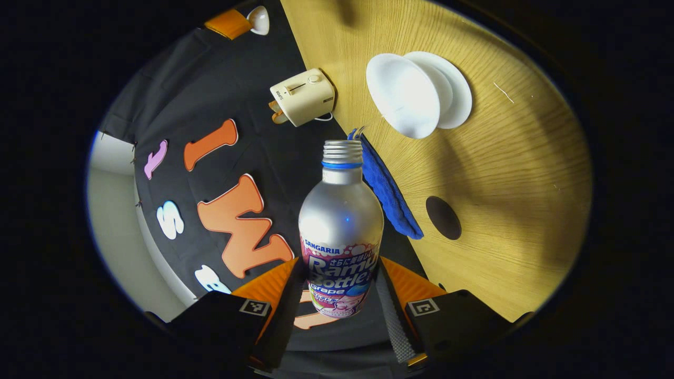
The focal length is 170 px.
Query: Tell me the distance from the viewpoint to the dark round coaster. In cm, please. Digits only.
Result: 24.3
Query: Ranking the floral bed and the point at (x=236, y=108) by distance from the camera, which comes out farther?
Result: No floral bed in view.
Query: Point to the blue cloth.
Result: (x=392, y=195)
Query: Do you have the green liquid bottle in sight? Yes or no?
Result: No.
Query: Do you see a bottle anywhere? Yes or no?
Result: Yes.
